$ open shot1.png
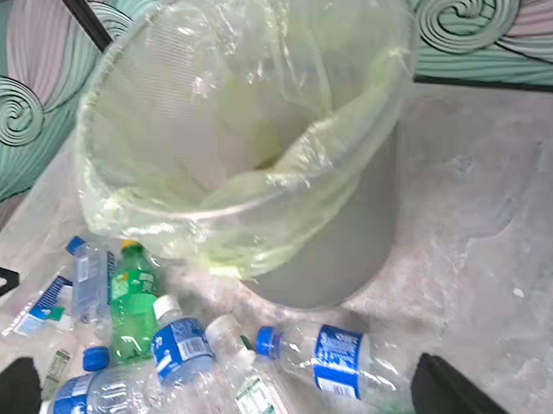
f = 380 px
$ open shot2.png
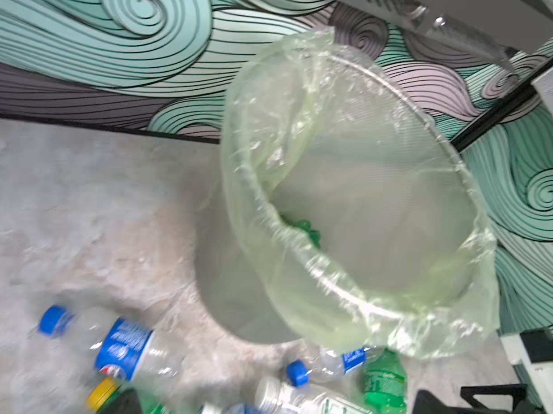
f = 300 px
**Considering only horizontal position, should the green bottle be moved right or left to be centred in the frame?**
Left.

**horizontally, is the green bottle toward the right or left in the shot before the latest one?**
Left.

